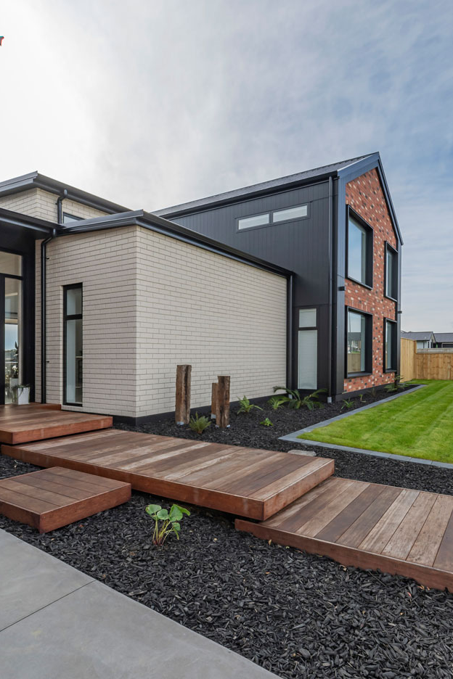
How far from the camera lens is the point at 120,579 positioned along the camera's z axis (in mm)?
2234

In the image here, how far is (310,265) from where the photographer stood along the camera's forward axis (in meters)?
10.1

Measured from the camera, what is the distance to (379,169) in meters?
12.4

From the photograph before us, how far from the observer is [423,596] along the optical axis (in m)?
1.99

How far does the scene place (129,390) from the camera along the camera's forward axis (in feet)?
20.0

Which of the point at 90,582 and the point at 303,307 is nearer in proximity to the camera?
the point at 90,582

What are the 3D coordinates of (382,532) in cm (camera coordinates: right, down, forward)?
(104, 128, 251)

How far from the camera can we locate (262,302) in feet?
30.9

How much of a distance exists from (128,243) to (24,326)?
2791mm

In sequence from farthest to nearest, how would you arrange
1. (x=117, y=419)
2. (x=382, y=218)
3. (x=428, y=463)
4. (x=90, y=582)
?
(x=382, y=218) > (x=117, y=419) > (x=428, y=463) > (x=90, y=582)

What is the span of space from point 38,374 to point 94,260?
242 centimetres

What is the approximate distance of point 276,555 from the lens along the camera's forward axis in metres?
2.44

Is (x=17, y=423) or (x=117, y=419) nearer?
(x=17, y=423)

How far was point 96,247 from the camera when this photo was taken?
259 inches

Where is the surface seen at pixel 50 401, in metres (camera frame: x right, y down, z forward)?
(-3.16, 1.11, 7.11)

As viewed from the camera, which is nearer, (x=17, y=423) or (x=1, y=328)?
(x=17, y=423)

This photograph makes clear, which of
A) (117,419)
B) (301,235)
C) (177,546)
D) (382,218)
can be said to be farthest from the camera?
(382,218)

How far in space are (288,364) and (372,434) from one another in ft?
15.0

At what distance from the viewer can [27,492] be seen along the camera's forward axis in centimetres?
320

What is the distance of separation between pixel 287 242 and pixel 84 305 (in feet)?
19.7

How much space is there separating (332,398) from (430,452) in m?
4.83

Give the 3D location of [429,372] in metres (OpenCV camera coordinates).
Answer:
(11.04, 1.77, 20.12)

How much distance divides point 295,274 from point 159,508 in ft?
28.5
